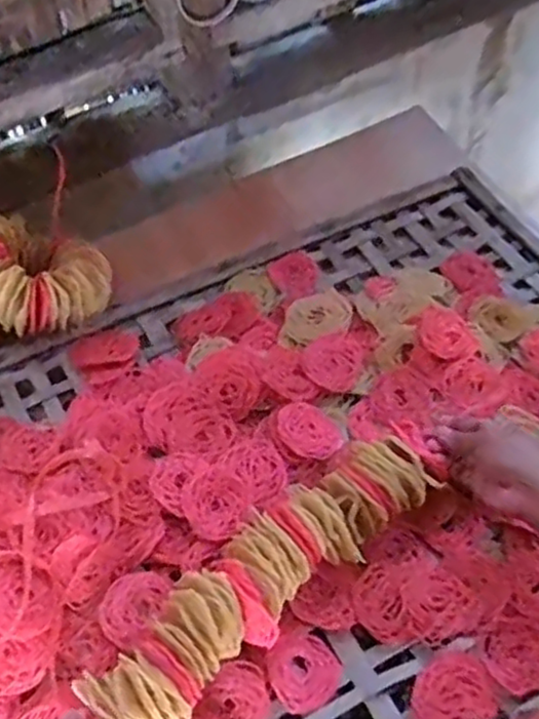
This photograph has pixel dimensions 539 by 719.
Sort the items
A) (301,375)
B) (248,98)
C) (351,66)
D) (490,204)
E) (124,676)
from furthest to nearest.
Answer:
1. (351,66)
2. (248,98)
3. (490,204)
4. (301,375)
5. (124,676)

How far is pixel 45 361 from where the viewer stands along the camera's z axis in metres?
0.791

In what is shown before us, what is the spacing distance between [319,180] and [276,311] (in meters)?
0.238

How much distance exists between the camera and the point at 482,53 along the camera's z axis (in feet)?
3.778

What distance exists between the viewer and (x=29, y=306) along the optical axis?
755mm

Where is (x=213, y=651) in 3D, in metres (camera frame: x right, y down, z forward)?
(-0.046, 0.240, 0.549)

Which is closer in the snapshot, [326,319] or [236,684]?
[236,684]

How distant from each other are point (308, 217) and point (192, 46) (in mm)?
271

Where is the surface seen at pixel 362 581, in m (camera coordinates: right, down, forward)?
(0.085, 0.204, 0.628)

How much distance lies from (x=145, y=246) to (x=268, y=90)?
0.289 meters

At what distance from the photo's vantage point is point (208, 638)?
545 mm

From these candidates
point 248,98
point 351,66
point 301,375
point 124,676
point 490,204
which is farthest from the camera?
point 351,66

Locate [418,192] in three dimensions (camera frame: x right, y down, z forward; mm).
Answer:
(193, -215, 946)

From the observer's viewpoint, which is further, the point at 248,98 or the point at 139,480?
the point at 248,98

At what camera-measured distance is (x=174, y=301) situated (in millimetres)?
851

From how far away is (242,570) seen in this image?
0.569 metres

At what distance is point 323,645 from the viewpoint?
60.0cm

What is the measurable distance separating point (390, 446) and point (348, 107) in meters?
0.661

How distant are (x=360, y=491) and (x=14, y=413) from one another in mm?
389

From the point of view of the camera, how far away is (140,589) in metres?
0.614

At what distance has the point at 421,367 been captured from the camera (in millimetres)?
750

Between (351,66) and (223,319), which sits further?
(351,66)

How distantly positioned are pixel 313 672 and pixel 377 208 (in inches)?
23.28
